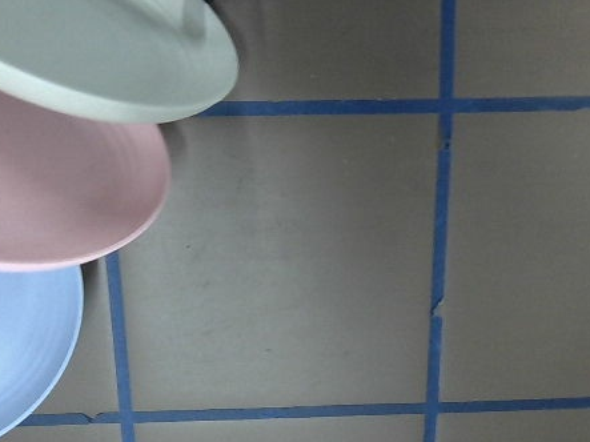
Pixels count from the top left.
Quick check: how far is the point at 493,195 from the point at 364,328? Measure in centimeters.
13.9 cm
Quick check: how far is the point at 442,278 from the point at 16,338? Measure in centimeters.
31.5 cm
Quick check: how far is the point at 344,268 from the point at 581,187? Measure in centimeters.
18.5 cm
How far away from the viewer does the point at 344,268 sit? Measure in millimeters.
466 mm
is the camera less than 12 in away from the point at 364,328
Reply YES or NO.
NO
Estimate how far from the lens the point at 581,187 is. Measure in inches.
18.5 in
